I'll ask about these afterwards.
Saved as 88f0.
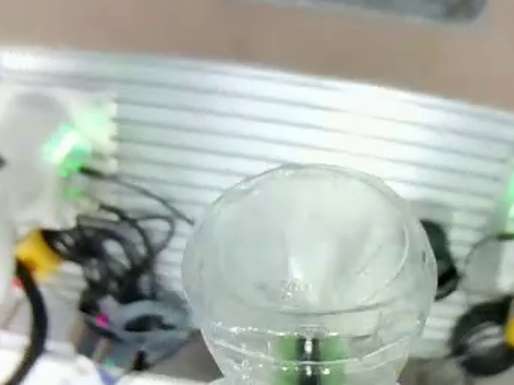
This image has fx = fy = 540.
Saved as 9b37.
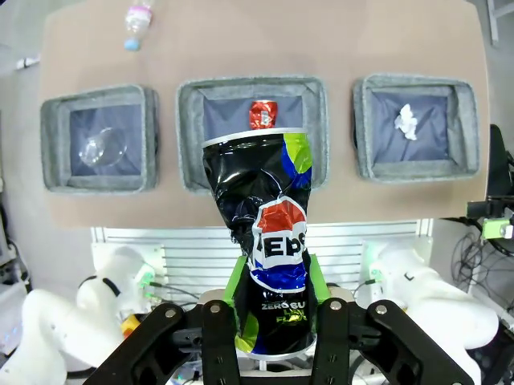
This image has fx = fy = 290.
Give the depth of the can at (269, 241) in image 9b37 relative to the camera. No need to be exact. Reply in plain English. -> 12 cm.
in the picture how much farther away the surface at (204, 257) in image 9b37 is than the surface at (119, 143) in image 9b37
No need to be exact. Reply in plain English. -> 21 cm behind.
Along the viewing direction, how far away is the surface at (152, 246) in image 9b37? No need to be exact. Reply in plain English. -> Estimated at 80 cm.
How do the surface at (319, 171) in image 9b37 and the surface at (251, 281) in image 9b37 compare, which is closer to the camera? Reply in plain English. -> The closer one is the surface at (251, 281) in image 9b37.
